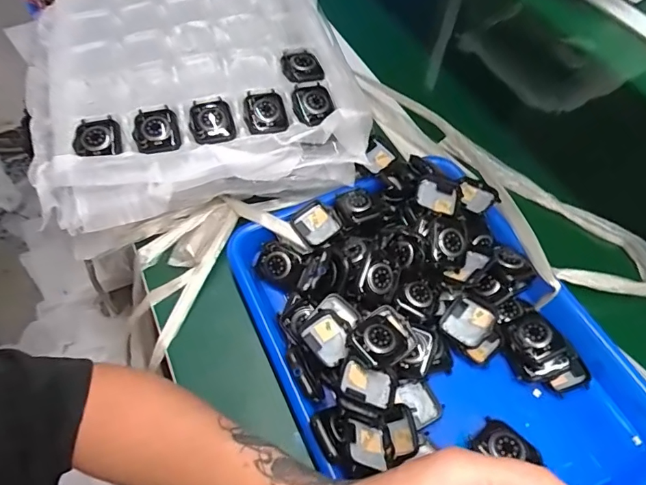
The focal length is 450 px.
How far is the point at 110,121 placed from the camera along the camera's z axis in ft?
1.33

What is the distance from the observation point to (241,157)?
0.40m

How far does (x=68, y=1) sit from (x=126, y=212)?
32.1 cm

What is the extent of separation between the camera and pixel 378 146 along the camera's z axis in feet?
1.52

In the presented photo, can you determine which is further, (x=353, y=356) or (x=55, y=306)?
(x=55, y=306)

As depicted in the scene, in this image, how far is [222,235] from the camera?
16.84 inches

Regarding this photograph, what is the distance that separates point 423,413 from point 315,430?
94mm

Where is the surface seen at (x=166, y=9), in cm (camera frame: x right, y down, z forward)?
(-17.5, -26.0, 50.3)

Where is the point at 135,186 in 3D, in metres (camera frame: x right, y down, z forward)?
(-0.158, -0.047, 0.380)

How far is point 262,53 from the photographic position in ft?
1.49

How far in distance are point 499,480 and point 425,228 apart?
21.3 centimetres

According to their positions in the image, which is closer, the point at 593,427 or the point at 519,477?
the point at 519,477

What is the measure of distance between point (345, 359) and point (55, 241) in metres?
1.17

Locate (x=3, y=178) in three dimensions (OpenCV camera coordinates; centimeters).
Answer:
(-93.3, -18.7, 131.7)

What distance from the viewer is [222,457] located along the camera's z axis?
0.28m

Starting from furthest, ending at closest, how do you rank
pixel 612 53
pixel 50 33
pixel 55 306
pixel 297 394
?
pixel 55 306 → pixel 612 53 → pixel 50 33 → pixel 297 394

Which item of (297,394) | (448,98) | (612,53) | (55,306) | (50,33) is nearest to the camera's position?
(297,394)

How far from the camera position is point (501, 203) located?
42.1cm

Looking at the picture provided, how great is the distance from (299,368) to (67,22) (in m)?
0.46

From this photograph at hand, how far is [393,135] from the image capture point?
1.730 feet

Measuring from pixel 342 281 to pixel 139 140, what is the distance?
0.705 ft

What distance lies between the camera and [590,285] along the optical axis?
402 mm
